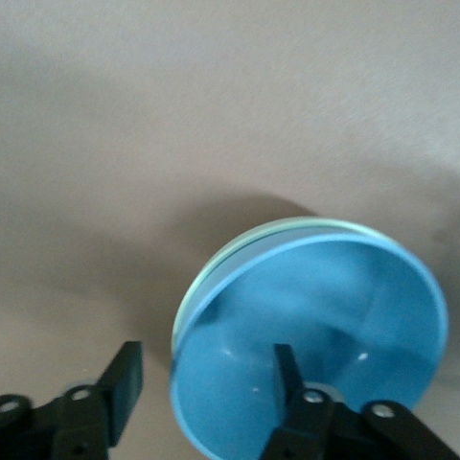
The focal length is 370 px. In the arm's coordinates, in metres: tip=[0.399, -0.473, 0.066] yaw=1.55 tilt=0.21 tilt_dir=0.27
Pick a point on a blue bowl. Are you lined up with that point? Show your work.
Blue bowl: at (328, 287)
Going straight down, the gripper lands at: (206, 338)
Gap right in the image: about 0.068 m
Gap up in the image: about 0.019 m
Image right, in the arm's axes = (cos(yaw), sin(yaw)) = (cos(1.55), sin(1.55)) = (0.021, 1.000)
Image up, in the arm's axes = (-sin(yaw), cos(yaw)) = (-1.000, 0.021)
Move = gap right * image right + gap up * image up = 0.068 * (0.021, 1.000) + 0.019 * (-1.000, 0.021) = (-0.018, 0.068) m
New position = tip + move = (0.399, -0.473) + (-0.018, 0.068) = (0.381, -0.405) m
Distance to move = sqrt((-0.018)^2 + 0.068^2) = 0.070 m
Lined up (within 0.02 m)? 0.070 >= 0.02, so no
